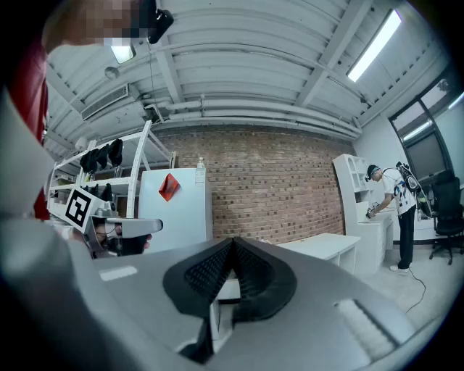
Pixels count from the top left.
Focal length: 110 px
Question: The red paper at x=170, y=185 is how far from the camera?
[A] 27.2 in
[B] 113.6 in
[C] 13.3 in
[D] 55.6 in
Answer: [A] 27.2 in

